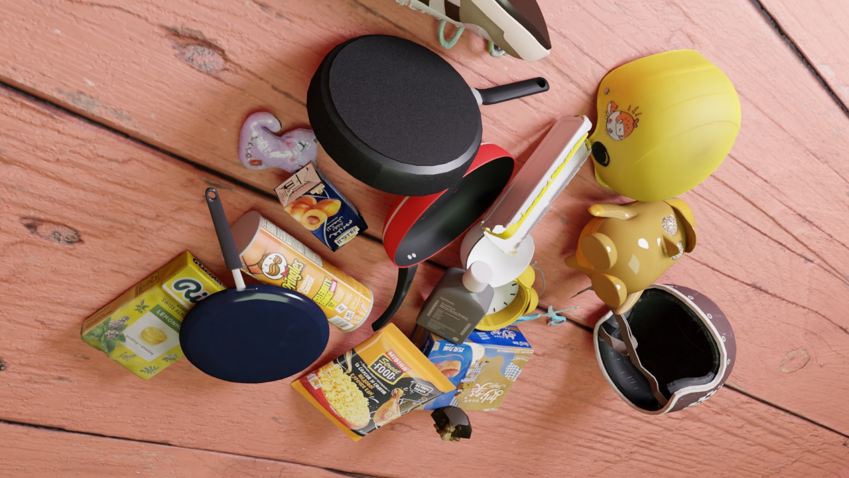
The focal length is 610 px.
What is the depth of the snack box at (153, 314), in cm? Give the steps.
Opposite edges: (107, 355), (217, 279)
Actual span: about 18.2 cm
Span in pixels = sqrt((217 - 107)^2 + (355 - 279)^2) = 134 px
Depth = focal length * actual span / span in pixels = 610 * 18.2 / 134 = 82.9 cm
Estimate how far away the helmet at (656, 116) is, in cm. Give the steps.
Opposite edges: (590, 135), (737, 134)
Actual span: about 21.3 cm
Span in pixels = sqrt((737 - 590)^2 + (135 - 134)^2) = 147 px
Depth = focal length * actual span / span in pixels = 610 * 21.3 / 147 = 88.4 cm
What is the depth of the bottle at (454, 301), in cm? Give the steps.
Opposite edges: (470, 269), (429, 330)
Actual span: about 11.2 cm
Span in pixels = sqrt((470 - 429)^2 + (330 - 269)^2) = 73 px
Depth = focal length * actual span / span in pixels = 610 * 11.2 / 73 = 93.6 cm
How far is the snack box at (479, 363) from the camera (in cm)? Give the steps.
Opposite edges: (414, 343), (530, 344)
Actual span: about 20.1 cm
Span in pixels = sqrt((530 - 414)^2 + (344 - 343)^2) = 116 px
Depth = focal length * actual span / span in pixels = 610 * 20.1 / 116 = 105.7 cm
